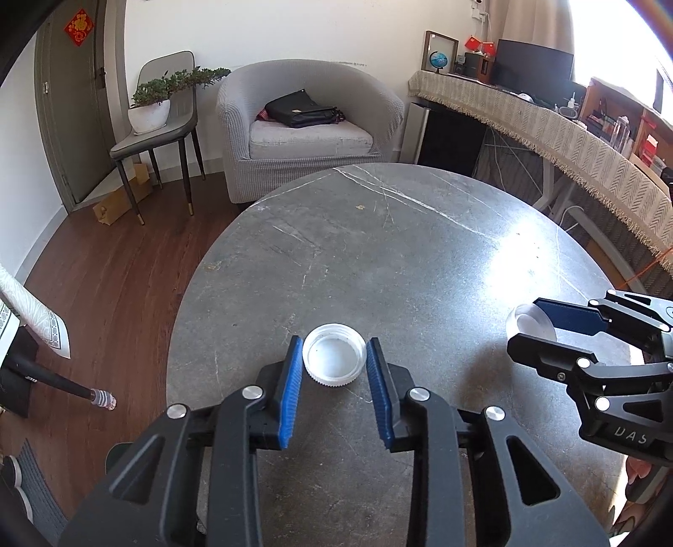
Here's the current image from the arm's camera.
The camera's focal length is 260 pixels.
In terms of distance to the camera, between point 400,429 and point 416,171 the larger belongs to point 416,171.
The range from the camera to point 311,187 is 0.253m.
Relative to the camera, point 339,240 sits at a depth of 0.199m.
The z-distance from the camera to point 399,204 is 0.245m.
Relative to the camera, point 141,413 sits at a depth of 0.489m.
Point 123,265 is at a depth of 0.841m.
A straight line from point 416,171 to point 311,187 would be 0.156m long.
